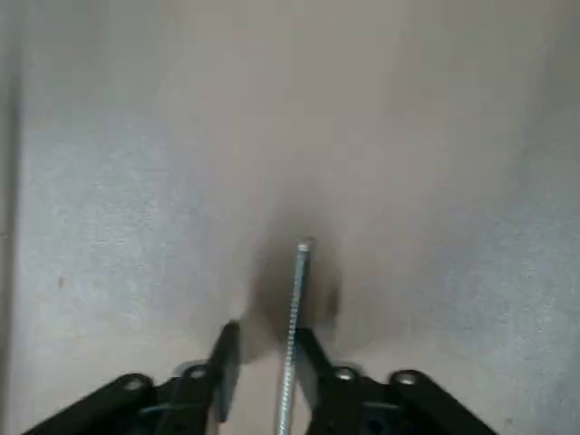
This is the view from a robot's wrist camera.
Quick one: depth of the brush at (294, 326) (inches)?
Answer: 5.8 in
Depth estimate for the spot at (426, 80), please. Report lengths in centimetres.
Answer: 12.8 cm
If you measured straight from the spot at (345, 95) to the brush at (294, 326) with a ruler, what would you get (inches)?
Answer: 3.7 in
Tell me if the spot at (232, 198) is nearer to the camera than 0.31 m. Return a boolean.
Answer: true
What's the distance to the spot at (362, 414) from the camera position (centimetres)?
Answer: 9.5 cm
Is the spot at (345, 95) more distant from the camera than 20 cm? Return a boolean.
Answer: false
